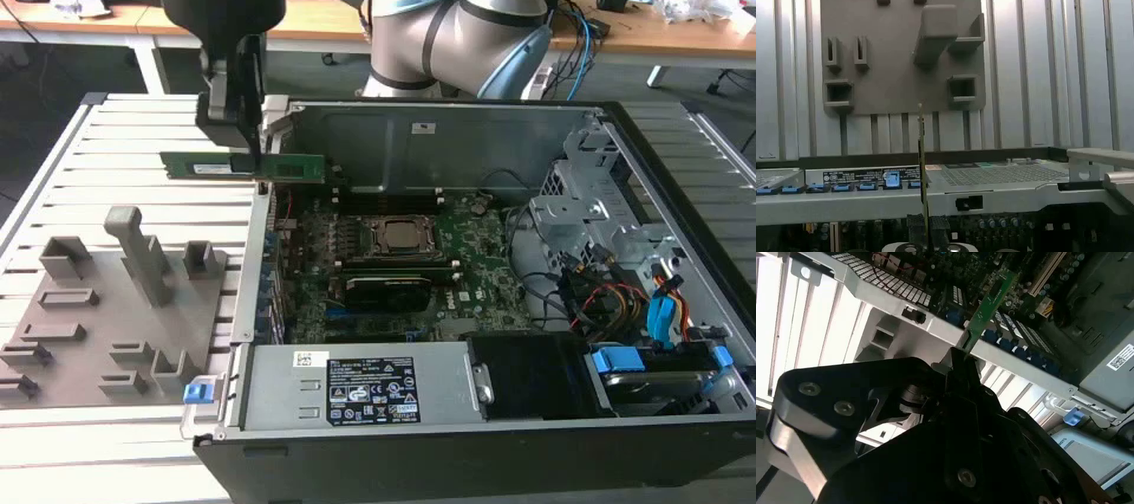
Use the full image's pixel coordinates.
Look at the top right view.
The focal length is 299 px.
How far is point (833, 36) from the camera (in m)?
0.378
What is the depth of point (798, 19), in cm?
38.5
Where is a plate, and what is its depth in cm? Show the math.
Pixel: (893, 28)
Endpoints: (821, 29), (984, 22)
Size in the image = √((984 - 821)² + (29 - 22)²) = 163 px
Physical size ≈ 20.2 cm
Distance = focal length · physical size / size in the image = 299 · 20.2 / 163 = 37.1 cm
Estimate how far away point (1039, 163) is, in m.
0.337
